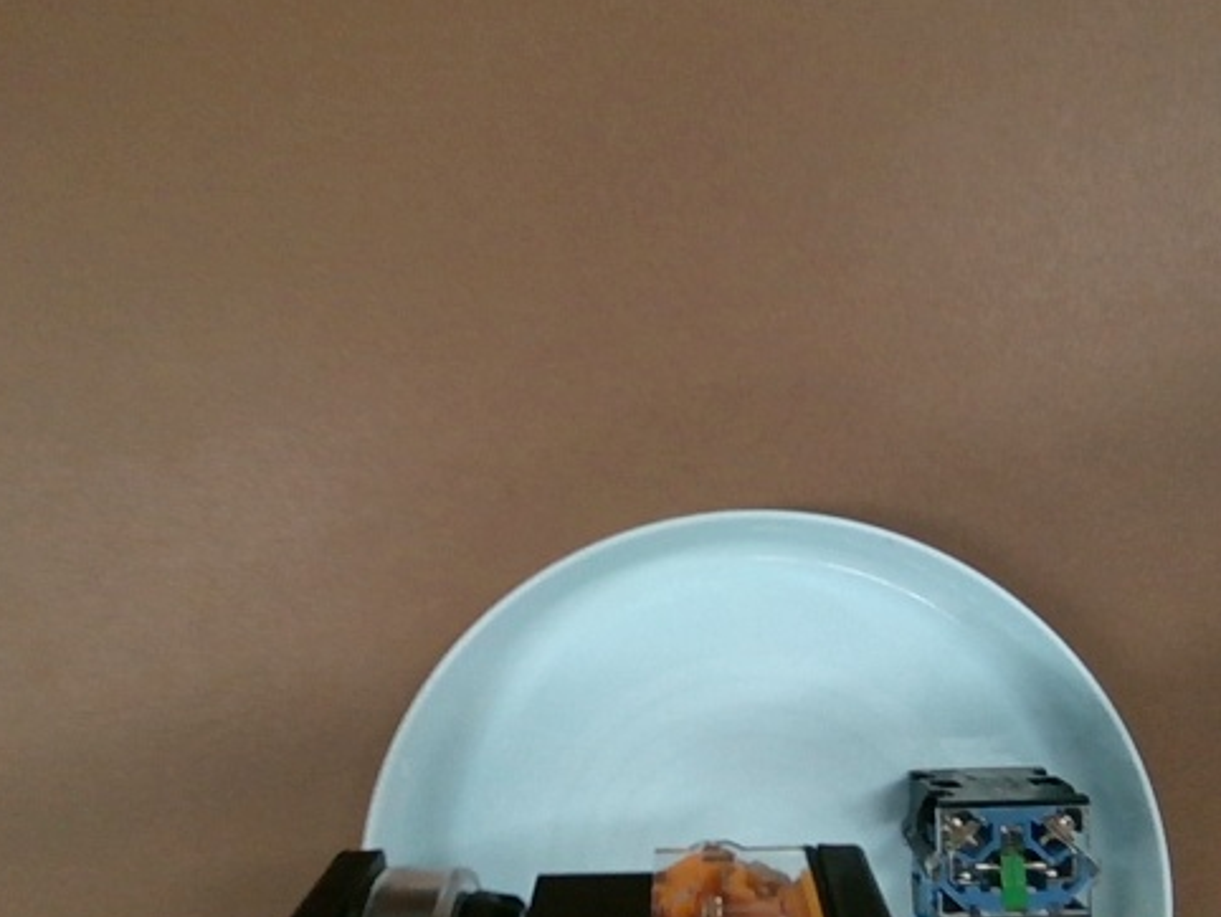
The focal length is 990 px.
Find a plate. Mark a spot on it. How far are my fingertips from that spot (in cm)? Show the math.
Where the fingertips would meet: pixel (602, 889), depth: about 16.4 cm
Plate: pixel (733, 672), depth: about 24.0 cm
Ahead = object depth - fingertip depth = 24.0 - 16.4 = 7.6 cm
Right of the fingertips: about 2.7 cm
Down from the fingertips: about -2.5 cm
Straight-line distance = sqrt(ahead^2 + right^2 + down^2) = sqrt(7.6^2 + 2.7^2 + (-2.5)^2) = 8.4 cm
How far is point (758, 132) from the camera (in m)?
0.237
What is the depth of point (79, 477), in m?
0.251
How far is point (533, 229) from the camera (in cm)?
24.1
